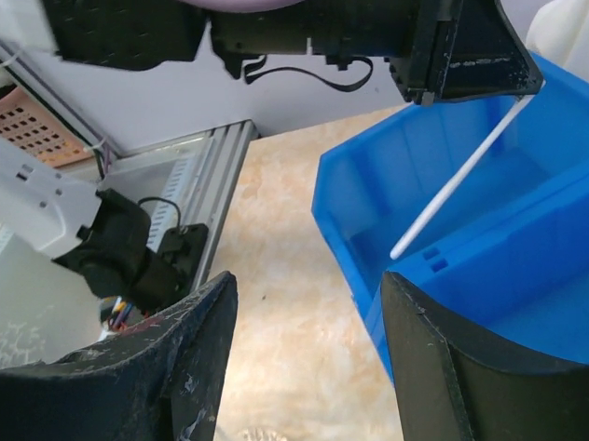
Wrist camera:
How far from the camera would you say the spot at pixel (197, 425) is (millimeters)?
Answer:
98 mm
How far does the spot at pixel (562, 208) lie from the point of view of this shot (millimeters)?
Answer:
241 mm
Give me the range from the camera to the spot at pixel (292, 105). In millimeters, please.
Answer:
634 mm
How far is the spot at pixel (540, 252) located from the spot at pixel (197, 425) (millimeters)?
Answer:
260 mm
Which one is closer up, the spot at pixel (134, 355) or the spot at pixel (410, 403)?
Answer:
The spot at pixel (134, 355)
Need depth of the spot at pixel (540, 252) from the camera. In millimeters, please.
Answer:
268 mm
